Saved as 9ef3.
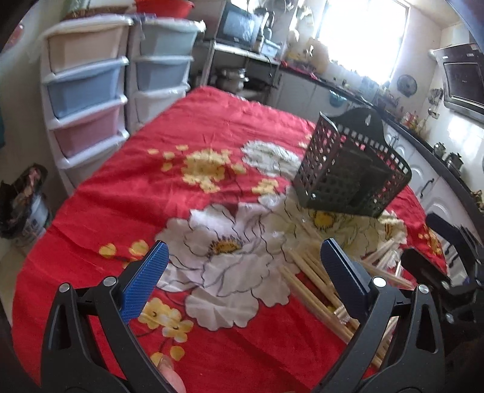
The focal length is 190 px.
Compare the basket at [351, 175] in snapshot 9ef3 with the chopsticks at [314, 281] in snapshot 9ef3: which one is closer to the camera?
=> chopsticks
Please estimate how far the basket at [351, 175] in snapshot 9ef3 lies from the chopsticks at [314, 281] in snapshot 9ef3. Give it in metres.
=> 0.138
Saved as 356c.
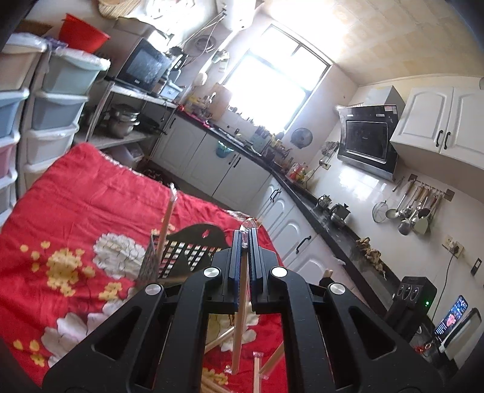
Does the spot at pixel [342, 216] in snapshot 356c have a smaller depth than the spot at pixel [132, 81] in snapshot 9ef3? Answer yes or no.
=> no
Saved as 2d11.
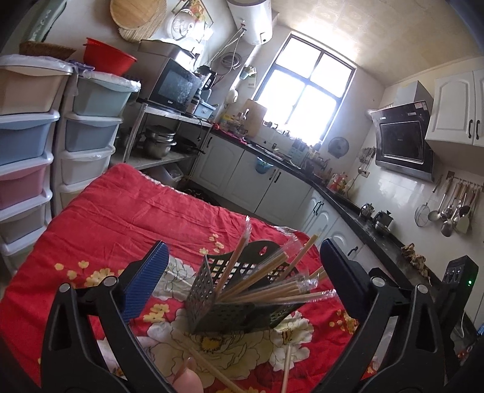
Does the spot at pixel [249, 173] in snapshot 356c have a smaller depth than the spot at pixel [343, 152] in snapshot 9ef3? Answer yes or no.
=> no
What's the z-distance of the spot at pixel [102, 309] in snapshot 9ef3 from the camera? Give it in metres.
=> 0.043
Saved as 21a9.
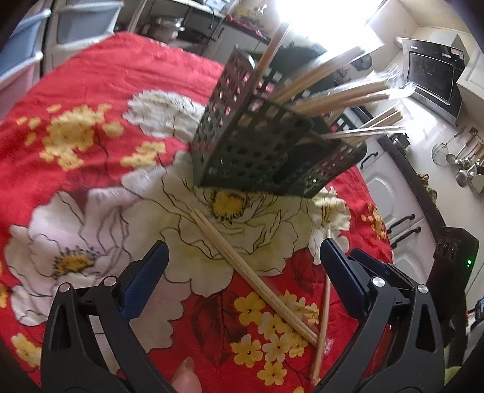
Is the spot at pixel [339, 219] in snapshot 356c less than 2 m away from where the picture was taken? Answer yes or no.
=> yes
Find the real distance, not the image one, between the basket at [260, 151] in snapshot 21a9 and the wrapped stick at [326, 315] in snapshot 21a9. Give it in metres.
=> 0.178
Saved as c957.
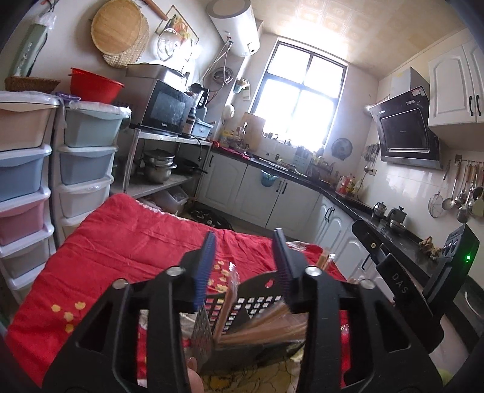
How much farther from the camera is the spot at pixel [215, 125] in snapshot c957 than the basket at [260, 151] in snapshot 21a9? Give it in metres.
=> 1.944
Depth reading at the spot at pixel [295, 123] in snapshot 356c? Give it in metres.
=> 2.352
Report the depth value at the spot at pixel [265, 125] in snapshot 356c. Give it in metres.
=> 2.420
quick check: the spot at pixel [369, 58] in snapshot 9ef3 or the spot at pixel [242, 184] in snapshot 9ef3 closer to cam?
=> spot at pixel [242, 184] in snapshot 9ef3
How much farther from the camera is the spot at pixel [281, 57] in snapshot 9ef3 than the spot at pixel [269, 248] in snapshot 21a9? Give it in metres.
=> 1.571
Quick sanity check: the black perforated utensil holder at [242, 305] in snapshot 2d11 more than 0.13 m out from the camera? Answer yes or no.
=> yes
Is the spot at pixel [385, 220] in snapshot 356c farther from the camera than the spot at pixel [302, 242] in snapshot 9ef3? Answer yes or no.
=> yes
